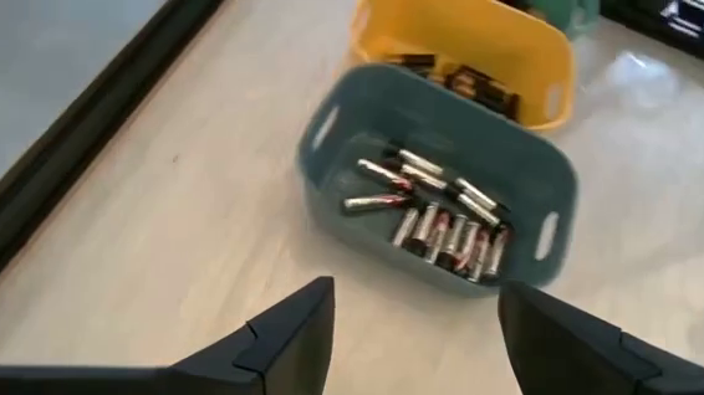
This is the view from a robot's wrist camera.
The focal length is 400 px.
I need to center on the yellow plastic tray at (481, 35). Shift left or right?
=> Right
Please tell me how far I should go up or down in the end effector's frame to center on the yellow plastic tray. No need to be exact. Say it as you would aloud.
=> Nine centimetres up
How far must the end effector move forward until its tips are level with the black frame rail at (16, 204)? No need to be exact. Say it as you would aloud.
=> Eleven centimetres
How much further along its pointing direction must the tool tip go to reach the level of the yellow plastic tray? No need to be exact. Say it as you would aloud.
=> Twenty-five centimetres
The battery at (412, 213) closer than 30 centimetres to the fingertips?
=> Yes
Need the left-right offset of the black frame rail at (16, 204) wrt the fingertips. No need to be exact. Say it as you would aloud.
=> Twenty centimetres left
